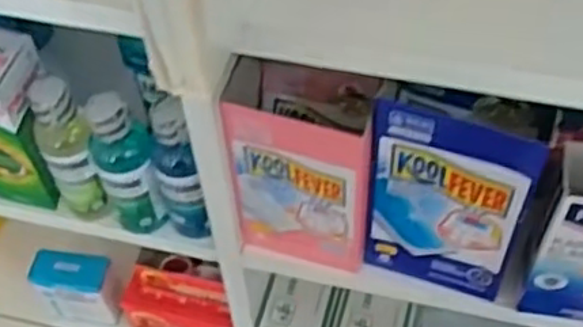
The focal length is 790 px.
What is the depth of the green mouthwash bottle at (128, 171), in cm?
54.6
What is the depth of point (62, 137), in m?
0.532
